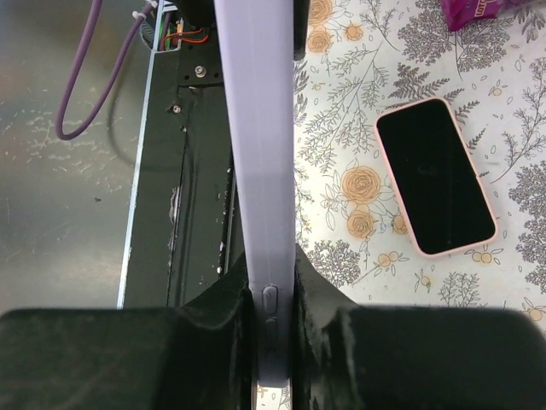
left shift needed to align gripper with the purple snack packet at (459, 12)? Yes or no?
no

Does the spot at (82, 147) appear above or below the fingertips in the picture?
above

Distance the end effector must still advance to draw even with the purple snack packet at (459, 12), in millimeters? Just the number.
260

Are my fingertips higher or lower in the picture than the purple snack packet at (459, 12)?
lower

